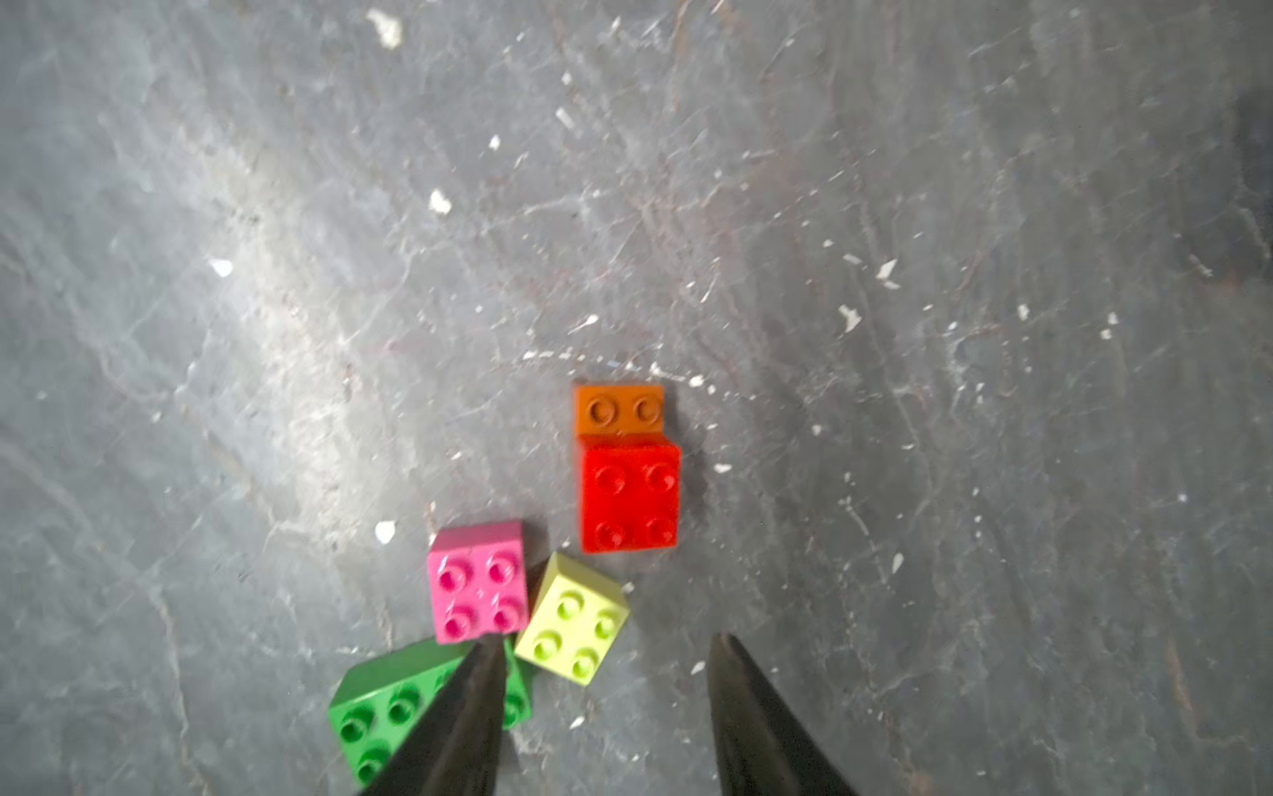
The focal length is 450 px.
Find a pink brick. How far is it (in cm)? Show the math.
Location: (475, 556)
Edges: (430, 588), (525, 577)
Apparent size = √((525 − 430)² + (588 − 577)²) = 96 px
Real size ≈ 3.1 cm
Depth = focal length × real size / apparent size = 450 × 3.1 / 96 = 14.5 cm
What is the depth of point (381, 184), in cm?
15.1
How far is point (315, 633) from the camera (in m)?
0.167
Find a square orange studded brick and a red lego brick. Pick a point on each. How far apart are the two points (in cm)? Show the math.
Square orange studded brick: at (616, 410), depth ≈ 15.6 cm
Red lego brick: at (630, 468), depth ≈ 14.1 cm
Offset across the image ≈ 1.7 cm
Depth offset = 15.6 − 14.1 = 1.5 cm
Straight-line distance = √(offset across the image² + depth offset²) = √(1.7² + 1.5²) = 2.3 cm
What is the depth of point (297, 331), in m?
0.153
